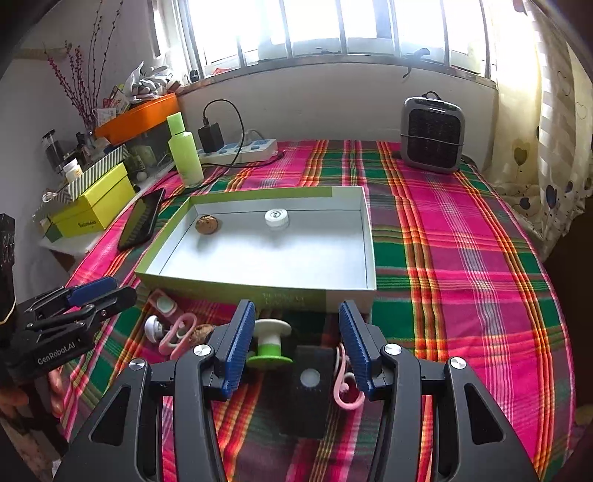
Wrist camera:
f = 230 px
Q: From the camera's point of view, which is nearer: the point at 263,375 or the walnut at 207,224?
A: The point at 263,375.
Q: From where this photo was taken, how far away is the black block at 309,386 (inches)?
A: 5.0 in.
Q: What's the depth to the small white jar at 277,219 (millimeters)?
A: 256 mm.
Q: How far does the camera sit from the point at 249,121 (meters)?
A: 0.577 m.
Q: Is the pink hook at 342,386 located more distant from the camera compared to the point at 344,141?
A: No.
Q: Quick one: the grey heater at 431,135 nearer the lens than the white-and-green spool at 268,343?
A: No.
